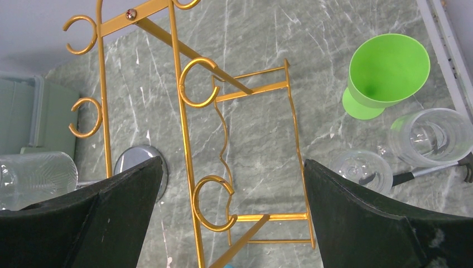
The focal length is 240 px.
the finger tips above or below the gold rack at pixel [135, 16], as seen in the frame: below
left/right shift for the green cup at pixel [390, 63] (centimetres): 20.5 to the right
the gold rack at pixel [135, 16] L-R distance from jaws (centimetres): 8.0 to the left
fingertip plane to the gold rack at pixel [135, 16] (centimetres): 11.4
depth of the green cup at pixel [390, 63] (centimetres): 32.1
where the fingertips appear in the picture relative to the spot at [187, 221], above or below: above
